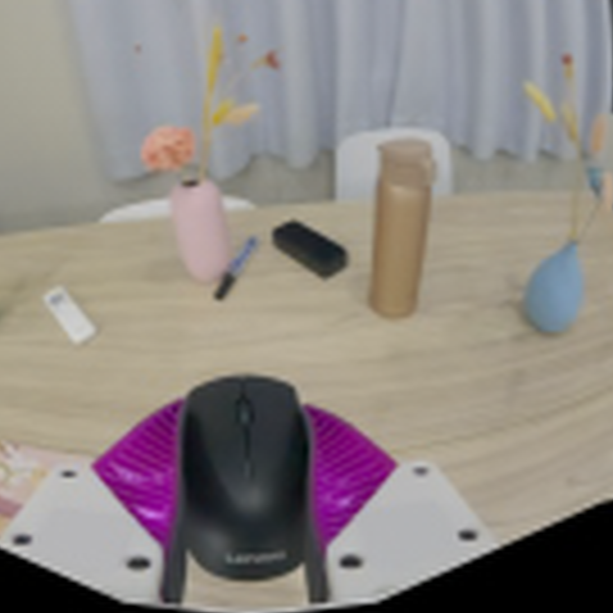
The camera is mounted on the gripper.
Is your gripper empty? No, it's holding something.
Distance of the blue vase at <556, 288> from the lens? Tell me briefly. Somewhere near 412 mm.
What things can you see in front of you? I can see a black computer mouse, a pink vase and a blue vase with flowers, a tan bottle, a black case, a marker, a small white object, chairs and a curtain, all on or around a wooden table.
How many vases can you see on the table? Two vases
